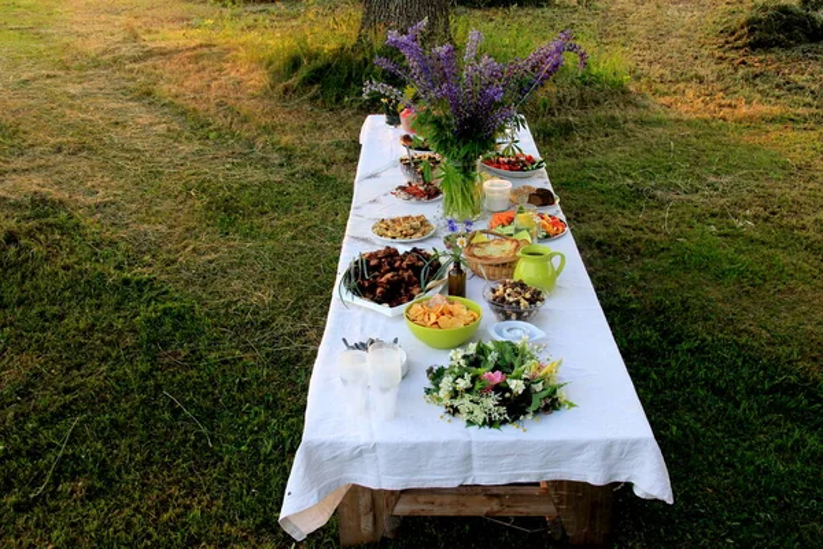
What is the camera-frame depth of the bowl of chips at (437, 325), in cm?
231.2
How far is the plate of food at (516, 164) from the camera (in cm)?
378.5
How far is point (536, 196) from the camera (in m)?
3.402
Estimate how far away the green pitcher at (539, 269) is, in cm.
256.4
